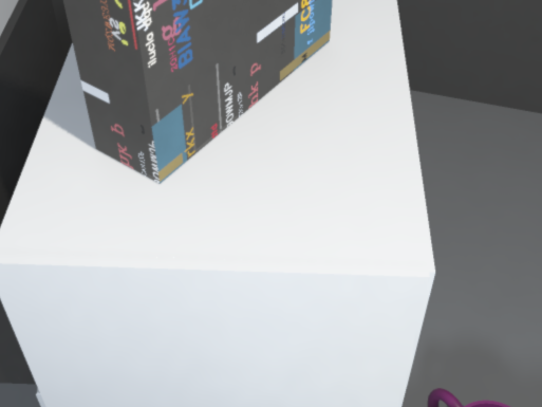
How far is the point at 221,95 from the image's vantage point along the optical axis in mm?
479

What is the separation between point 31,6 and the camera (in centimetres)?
69.4

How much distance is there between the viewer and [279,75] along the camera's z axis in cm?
53.0

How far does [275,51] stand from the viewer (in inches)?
20.12

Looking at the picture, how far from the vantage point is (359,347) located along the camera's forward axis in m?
0.46

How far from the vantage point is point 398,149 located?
487 millimetres

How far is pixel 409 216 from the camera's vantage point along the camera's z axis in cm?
44.5

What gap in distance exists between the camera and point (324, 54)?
562 millimetres
